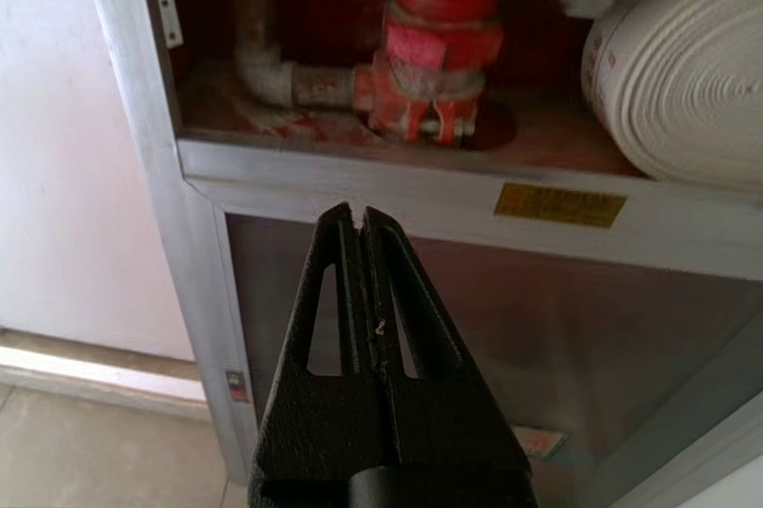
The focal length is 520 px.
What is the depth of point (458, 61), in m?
0.372
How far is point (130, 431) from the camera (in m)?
1.206
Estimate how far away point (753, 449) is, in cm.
60.2
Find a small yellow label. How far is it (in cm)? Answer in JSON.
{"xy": [560, 204], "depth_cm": 39.0}
